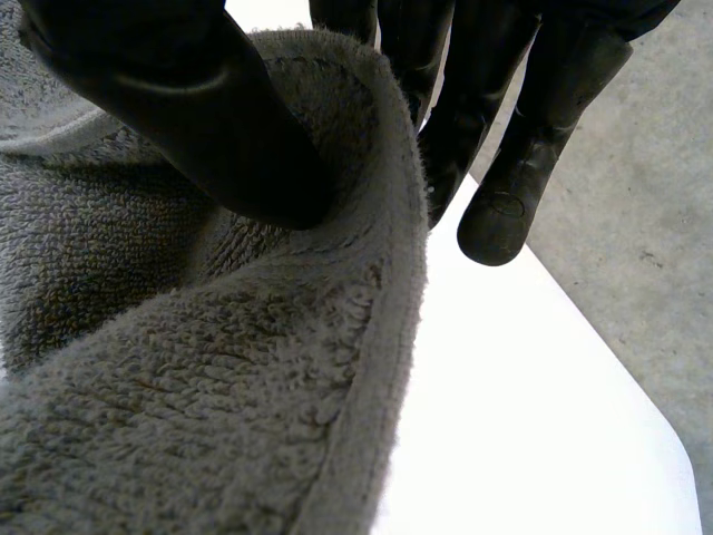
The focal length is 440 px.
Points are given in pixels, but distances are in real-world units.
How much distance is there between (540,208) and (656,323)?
0.666 feet

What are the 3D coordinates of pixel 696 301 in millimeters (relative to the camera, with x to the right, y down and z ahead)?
(413, 45, 521)

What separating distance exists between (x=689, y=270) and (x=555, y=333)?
187 millimetres

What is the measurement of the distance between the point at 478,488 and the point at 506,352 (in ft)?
0.464

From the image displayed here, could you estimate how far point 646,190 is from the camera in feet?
1.700

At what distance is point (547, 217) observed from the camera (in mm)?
587

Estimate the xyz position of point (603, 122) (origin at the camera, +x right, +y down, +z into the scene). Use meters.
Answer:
(0.302, -0.171, 0.524)

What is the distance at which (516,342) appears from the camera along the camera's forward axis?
433mm

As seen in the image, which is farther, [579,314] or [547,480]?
[579,314]

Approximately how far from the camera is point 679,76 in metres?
0.475

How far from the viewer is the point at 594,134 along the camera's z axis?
0.532m

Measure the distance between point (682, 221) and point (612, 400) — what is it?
0.225 metres

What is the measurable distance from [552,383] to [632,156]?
29.3 centimetres

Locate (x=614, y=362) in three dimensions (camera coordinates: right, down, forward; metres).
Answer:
(0.334, 0.126, 0.555)

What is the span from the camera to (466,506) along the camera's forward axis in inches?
11.44

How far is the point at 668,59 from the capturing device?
47.6cm

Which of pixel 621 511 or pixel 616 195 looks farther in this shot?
pixel 616 195

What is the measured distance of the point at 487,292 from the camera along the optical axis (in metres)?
0.449

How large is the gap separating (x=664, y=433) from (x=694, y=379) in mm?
77

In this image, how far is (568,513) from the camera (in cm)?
34.8

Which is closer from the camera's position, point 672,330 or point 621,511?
point 621,511
